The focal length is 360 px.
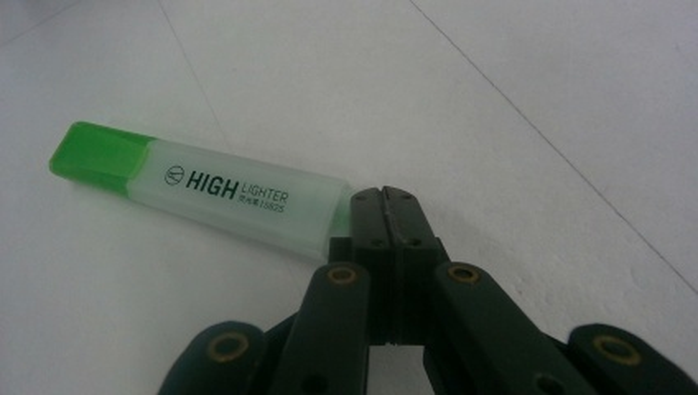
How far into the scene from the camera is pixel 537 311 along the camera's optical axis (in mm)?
99

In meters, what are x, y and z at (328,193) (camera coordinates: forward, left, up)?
(0.096, 0.005, 0.001)

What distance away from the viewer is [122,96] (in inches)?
6.15

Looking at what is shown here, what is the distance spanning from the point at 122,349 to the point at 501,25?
0.17m

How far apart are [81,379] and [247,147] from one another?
0.314 ft

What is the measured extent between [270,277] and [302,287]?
1.1 centimetres

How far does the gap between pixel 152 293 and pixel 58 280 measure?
41 millimetres

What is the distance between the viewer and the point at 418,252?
7.5cm

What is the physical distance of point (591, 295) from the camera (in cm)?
9.8

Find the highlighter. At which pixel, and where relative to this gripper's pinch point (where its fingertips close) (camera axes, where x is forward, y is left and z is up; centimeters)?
(206,193), offset (0.7, 5.6, 0.8)

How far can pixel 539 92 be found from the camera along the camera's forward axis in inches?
4.74

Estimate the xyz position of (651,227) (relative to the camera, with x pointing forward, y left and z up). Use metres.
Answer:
(0.100, -0.086, -0.009)

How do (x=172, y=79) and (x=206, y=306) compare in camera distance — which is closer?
(x=206, y=306)

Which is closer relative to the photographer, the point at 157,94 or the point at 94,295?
the point at 94,295

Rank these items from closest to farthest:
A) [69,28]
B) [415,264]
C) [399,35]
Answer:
[415,264], [399,35], [69,28]

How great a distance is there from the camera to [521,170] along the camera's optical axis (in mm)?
113

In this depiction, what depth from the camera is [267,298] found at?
0.375 ft

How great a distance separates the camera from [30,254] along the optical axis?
13.8 cm
